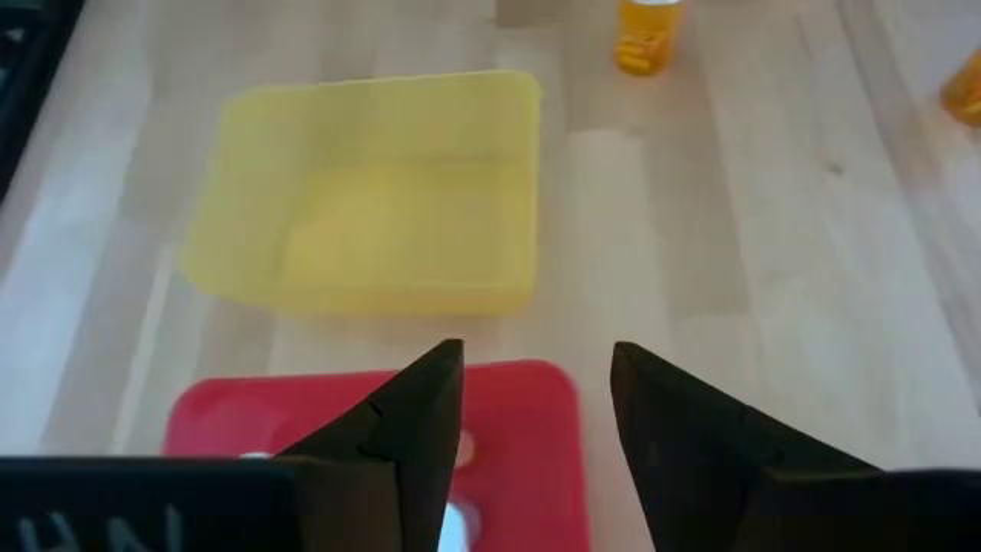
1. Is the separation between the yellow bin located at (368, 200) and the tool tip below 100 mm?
no
